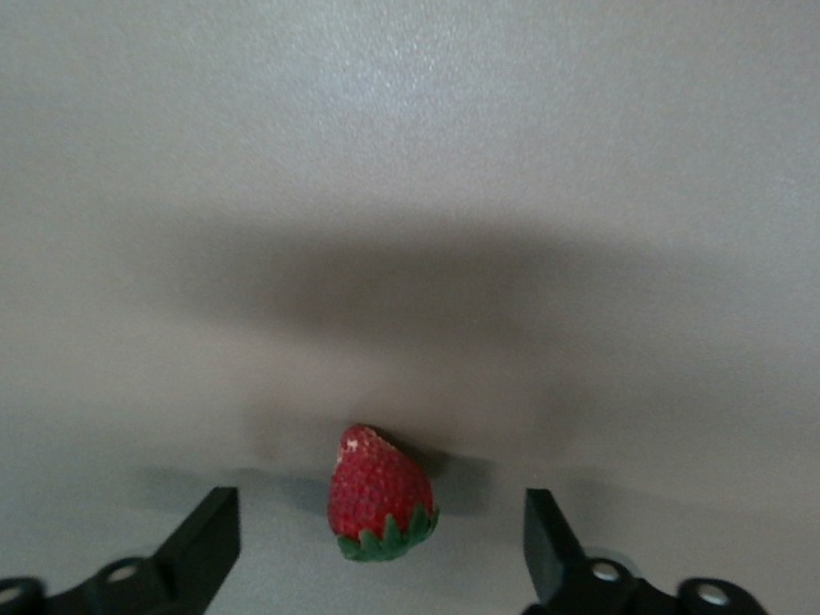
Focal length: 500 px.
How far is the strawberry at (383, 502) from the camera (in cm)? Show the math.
True size ≈ 3.3 cm
Edges: (383, 438), (383, 560)
Size in pixels = 560 − 438 = 122 px
Distance from the camera = focal length × true size / size in pixels = 500 × 3.3 / 122 = 13.5 cm
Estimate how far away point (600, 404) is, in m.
0.153
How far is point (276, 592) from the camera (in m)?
0.175
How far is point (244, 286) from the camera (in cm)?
14.3
